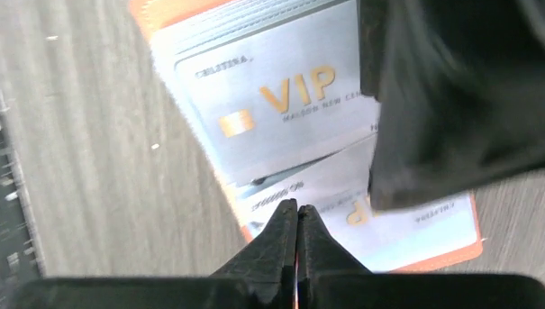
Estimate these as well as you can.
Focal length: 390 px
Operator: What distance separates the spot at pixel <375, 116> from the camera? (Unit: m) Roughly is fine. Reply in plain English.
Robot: From the viewpoint of this photo, the spot at pixel <375, 116> is 0.14 m away.
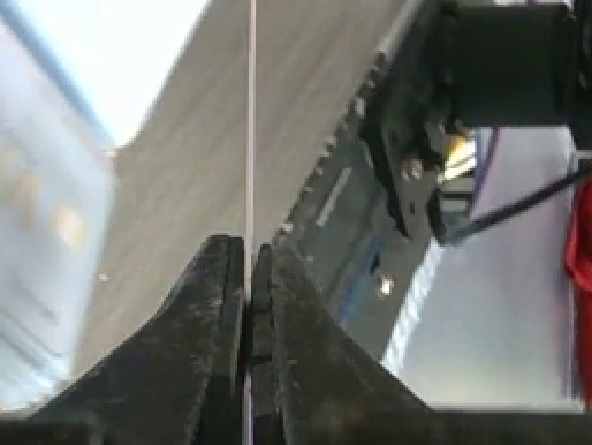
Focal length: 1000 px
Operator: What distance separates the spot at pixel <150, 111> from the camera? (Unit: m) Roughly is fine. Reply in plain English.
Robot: From the viewpoint of this photo, the spot at pixel <150, 111> is 0.28 m away.
